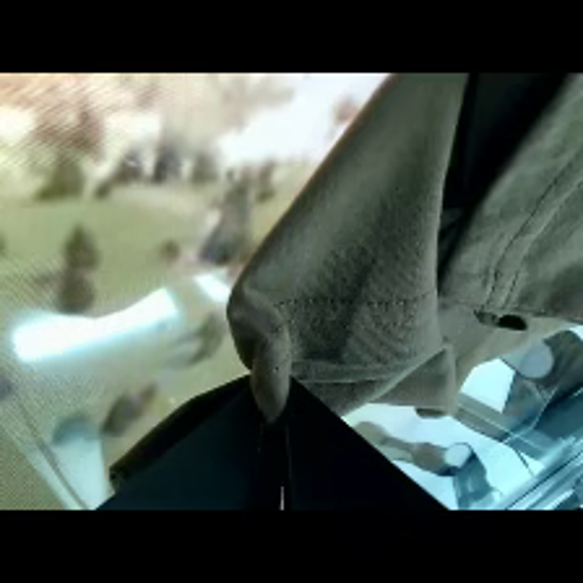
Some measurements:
How far away from the viewer does the point at column 87, row 350 sit? Give it in cm. No need to be exact. 19
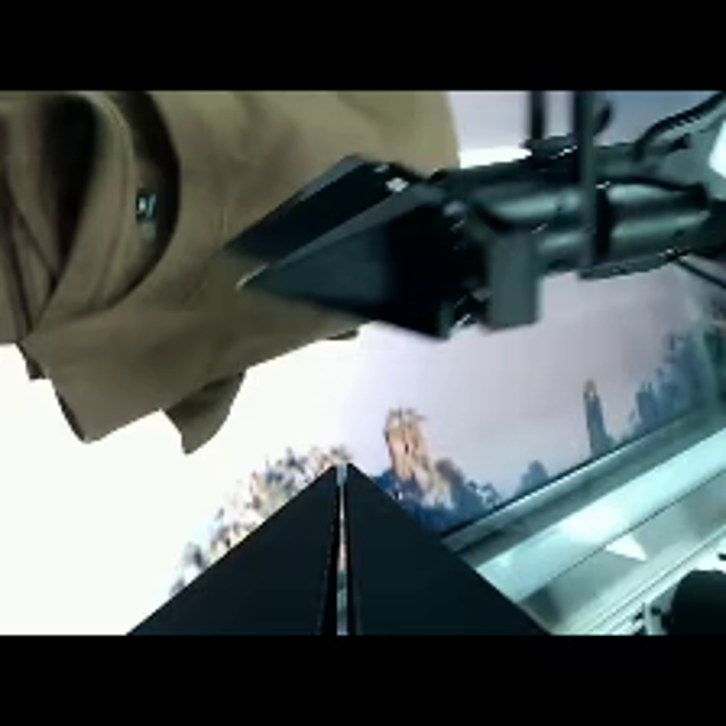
How far away from the viewer does the point at column 682, row 591 sit? Give it in cm. No need to be exact. 69
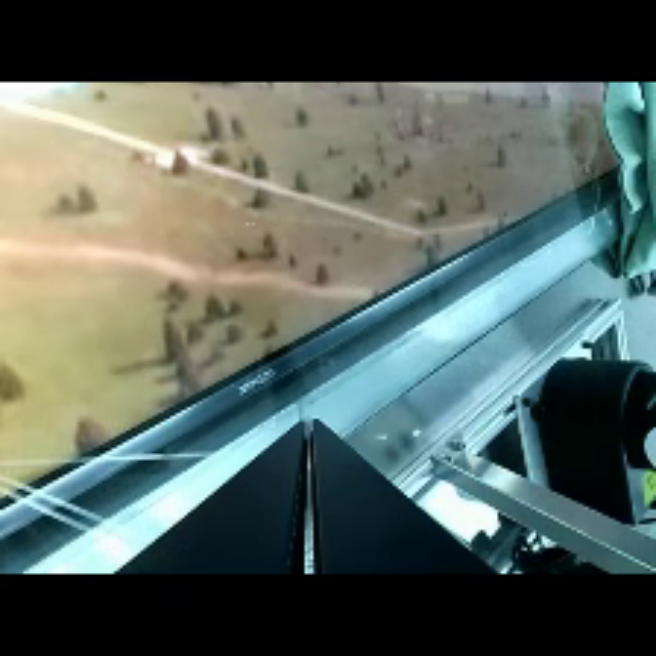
How far away from the viewer does the point at column 481, row 376 sit? Give it in cm. No need to be exact. 59
